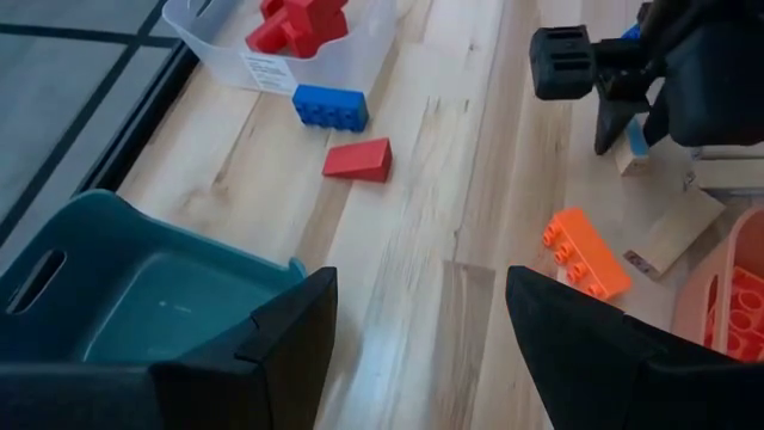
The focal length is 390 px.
Aligning the TCP with the orange brick located at (586, 250) requires a shift to the right.
Distance from the fingertips to the red wedge located at (357, 160): 23.5 cm.
In gripper coordinates, the offset from the fingertips to the blue brick located at (331, 108) is 6.0 cm left, 3.1 cm up and 26.2 cm forward.
